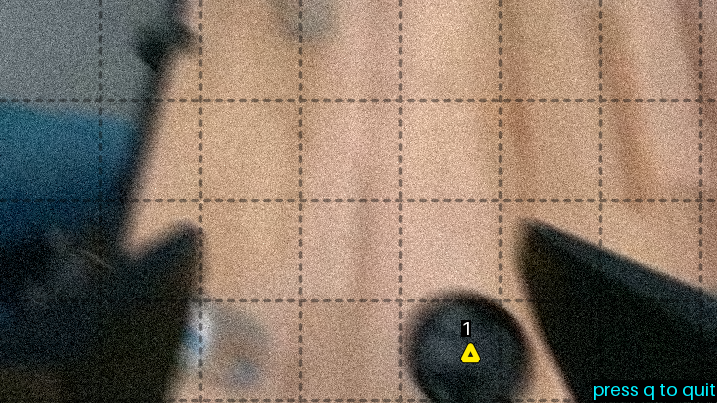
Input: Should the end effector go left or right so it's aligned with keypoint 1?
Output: right
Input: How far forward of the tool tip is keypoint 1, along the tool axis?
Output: 9.6 centimeters
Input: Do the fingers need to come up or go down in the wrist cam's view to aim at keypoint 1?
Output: down
